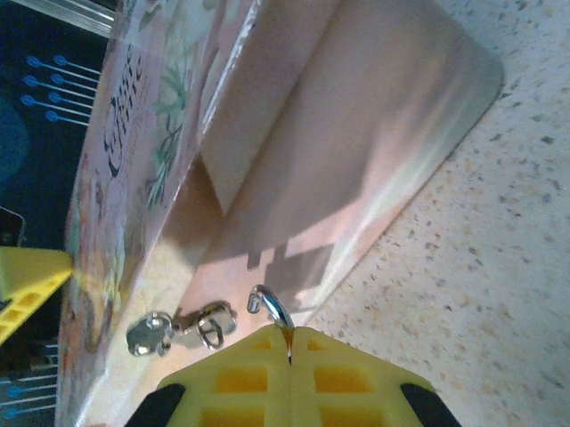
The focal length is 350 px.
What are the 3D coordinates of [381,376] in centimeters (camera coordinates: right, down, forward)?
(1.8, 3.1, 6.6)

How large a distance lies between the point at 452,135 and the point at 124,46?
15.0 centimetres

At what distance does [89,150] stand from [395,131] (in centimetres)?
19.6

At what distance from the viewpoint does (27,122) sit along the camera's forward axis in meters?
0.63

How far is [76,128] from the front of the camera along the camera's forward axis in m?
0.68

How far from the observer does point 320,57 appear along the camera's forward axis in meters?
0.07

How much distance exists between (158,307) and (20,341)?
21.8 centimetres

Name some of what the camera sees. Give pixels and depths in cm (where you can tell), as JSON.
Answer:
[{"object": "pink tin", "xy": [356, 133], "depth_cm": 9.3}, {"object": "padlock", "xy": [270, 307]}]

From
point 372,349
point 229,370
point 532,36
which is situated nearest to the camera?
point 229,370

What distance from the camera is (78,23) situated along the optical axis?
2.228ft

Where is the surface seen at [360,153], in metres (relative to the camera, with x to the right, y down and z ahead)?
(0.021, -0.018, 0.099)

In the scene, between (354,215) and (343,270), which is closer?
(354,215)

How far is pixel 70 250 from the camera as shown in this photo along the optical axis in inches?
9.01

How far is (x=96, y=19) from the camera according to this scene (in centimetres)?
68.5

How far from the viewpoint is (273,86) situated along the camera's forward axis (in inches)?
2.95

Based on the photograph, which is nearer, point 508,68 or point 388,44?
point 388,44

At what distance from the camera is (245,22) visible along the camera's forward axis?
6.5cm
